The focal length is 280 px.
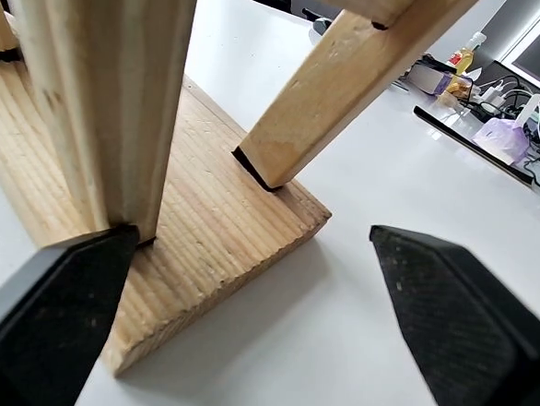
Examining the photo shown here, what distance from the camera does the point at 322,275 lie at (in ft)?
0.529

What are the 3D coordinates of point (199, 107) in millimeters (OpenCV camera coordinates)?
(-49, -66, 197)

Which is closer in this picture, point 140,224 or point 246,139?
point 140,224

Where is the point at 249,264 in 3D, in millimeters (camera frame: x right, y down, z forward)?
(-9, 28, 125)

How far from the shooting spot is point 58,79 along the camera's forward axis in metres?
0.063

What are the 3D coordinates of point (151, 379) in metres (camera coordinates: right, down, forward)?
(-0.041, 0.062, 0.095)

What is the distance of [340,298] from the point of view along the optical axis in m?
0.156

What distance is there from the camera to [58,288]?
0.058m

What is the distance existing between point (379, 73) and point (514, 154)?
0.613m

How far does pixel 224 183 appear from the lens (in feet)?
0.499

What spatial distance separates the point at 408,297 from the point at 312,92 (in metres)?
0.100

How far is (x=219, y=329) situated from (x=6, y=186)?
0.109 metres

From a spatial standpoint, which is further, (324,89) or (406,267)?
(324,89)

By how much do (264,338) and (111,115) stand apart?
104 millimetres

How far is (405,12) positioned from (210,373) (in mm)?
153

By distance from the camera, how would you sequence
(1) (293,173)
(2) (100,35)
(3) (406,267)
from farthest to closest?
(1) (293,173)
(3) (406,267)
(2) (100,35)

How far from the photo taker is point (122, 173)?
7.4 cm

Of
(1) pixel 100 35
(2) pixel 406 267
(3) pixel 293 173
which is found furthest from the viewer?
(3) pixel 293 173

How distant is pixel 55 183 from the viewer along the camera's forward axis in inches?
4.65

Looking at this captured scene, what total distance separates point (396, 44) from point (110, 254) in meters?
0.124

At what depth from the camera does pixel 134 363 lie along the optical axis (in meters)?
0.097

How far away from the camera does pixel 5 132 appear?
127mm
